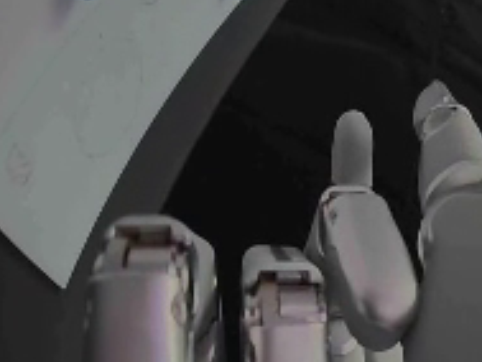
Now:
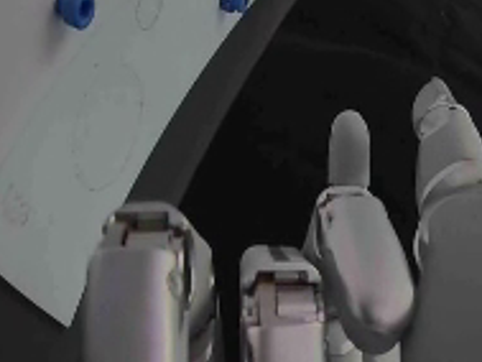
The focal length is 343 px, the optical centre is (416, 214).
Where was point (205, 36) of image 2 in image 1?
[206, 15]
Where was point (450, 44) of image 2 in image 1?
[451, 37]
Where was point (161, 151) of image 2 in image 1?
[160, 125]
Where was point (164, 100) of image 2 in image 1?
[164, 75]
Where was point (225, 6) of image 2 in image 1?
out of view
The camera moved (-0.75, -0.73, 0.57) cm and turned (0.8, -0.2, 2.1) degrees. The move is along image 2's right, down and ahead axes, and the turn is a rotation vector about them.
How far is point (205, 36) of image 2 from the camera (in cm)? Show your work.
Same point in image 1: (206, 15)
Lens distortion: too large to triangulate
Depth by eye ≈ 23.9 cm
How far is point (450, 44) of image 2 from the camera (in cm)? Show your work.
Same point in image 1: (451, 37)
Lens distortion: too large to triangulate
Depth by eye ≈ 104.9 cm
